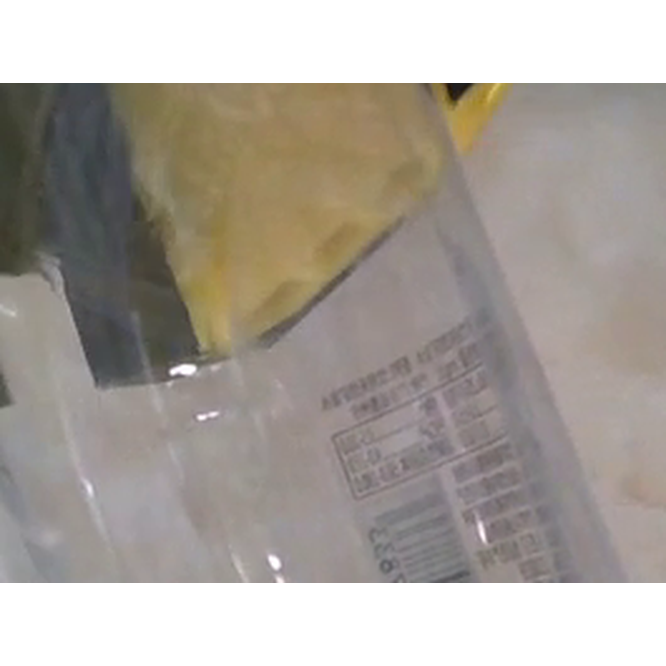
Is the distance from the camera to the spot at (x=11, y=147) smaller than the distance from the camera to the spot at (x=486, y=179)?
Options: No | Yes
Yes
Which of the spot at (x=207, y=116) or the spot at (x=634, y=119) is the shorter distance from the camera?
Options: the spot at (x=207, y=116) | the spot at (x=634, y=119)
the spot at (x=207, y=116)
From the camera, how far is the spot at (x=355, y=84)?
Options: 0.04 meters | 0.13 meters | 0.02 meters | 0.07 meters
0.13 meters
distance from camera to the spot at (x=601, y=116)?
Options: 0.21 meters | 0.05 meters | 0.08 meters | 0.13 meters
0.21 meters
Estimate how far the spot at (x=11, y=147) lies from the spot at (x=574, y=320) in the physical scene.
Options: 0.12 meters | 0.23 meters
0.12 meters
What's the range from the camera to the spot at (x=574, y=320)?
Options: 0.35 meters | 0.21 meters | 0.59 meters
0.21 meters
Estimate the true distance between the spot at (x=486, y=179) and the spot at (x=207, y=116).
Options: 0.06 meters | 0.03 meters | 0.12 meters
0.12 meters
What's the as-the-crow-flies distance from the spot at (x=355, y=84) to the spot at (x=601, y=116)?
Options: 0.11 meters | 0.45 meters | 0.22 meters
0.11 meters
